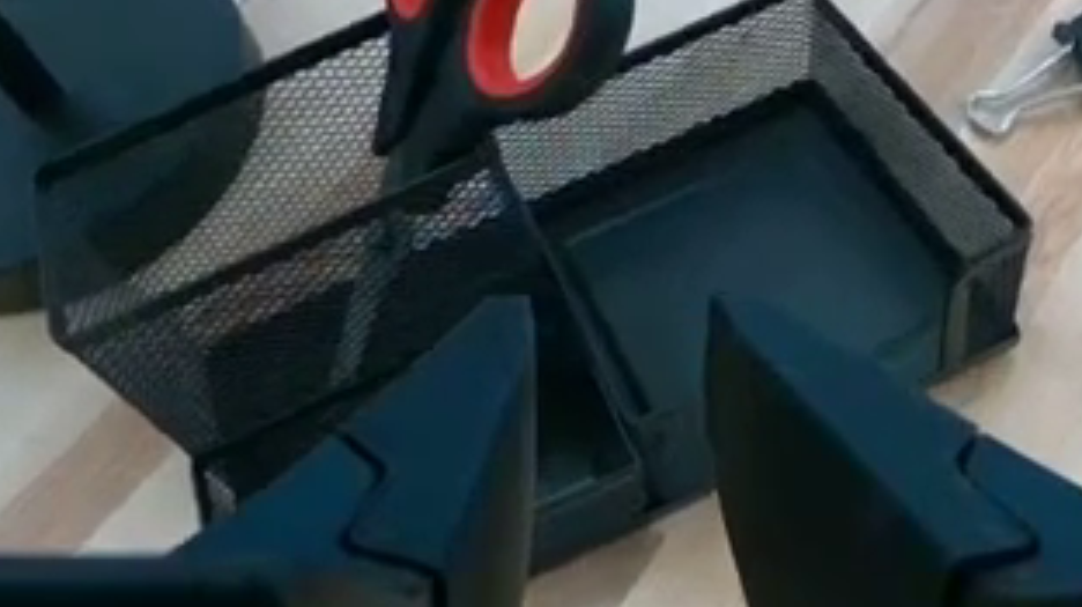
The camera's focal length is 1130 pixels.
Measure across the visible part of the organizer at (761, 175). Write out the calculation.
Physical size ≈ 20.5 cm
Edge pixels: (163, 425), (909, 90)
Apparent size = √((909 - 163)² + (425 - 90)²) = 818 px
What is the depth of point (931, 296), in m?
0.303
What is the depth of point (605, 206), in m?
0.343
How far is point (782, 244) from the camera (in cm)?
32.3
